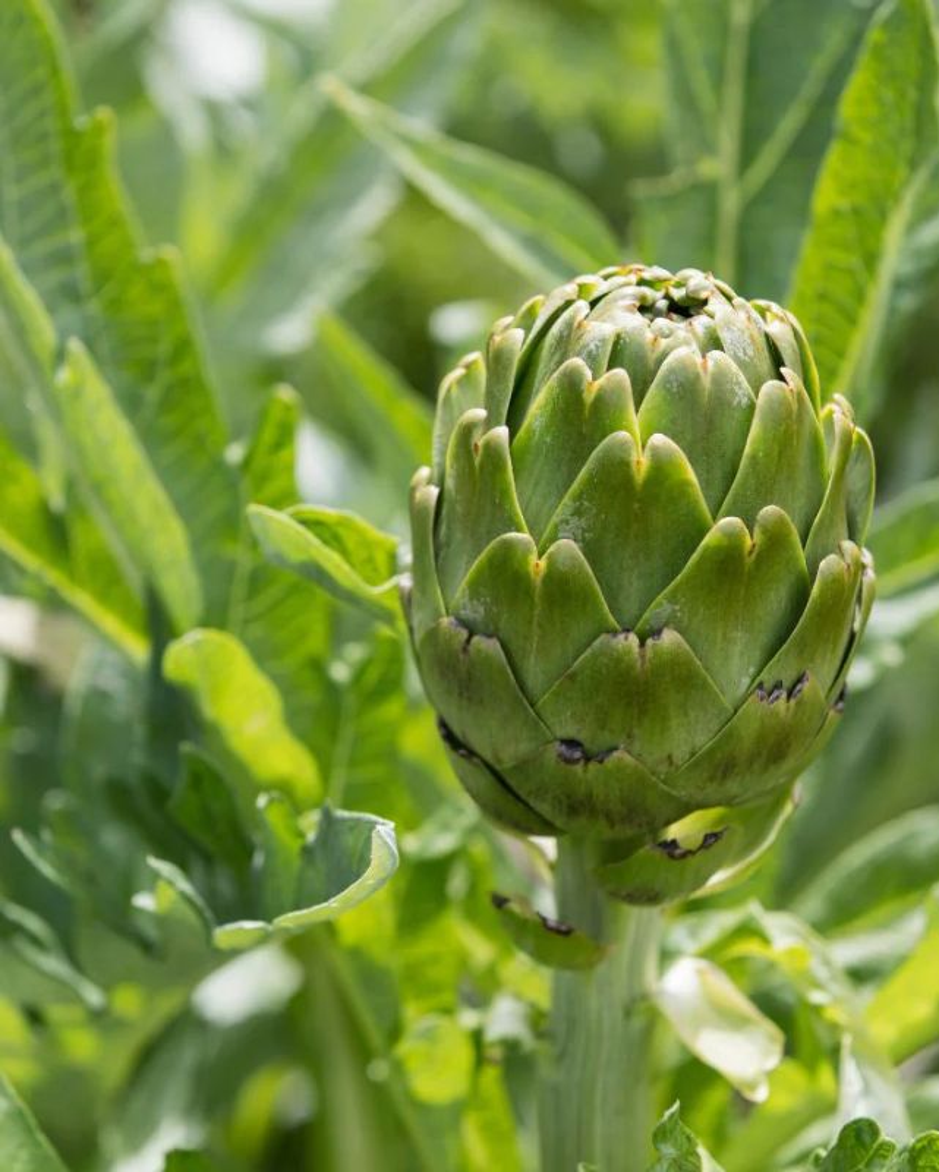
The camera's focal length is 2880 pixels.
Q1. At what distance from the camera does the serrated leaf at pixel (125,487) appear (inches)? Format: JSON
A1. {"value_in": 24.9}

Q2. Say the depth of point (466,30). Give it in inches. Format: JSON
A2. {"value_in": 31.9}

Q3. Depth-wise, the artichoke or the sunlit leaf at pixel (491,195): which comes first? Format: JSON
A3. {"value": "artichoke"}

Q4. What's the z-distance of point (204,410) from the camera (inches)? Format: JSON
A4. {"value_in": 25.9}

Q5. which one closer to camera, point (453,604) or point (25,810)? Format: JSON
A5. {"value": "point (453,604)"}

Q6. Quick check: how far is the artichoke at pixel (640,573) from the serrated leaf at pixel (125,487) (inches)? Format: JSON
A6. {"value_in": 6.2}

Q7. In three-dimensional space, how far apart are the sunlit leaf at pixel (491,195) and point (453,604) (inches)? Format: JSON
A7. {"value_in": 7.7}

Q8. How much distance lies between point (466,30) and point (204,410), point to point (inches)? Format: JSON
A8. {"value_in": 7.9}

